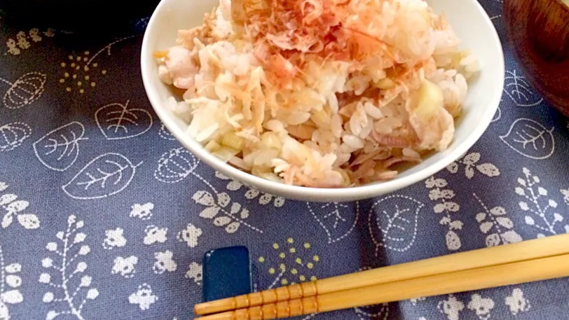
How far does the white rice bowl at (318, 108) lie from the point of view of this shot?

233 mm

